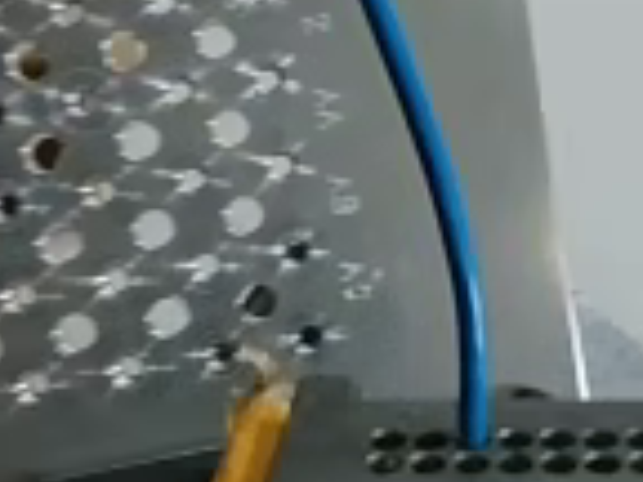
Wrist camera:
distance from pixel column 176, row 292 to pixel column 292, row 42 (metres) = 0.062
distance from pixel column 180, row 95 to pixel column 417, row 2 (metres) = 0.058
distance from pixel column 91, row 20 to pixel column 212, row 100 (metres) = 0.031
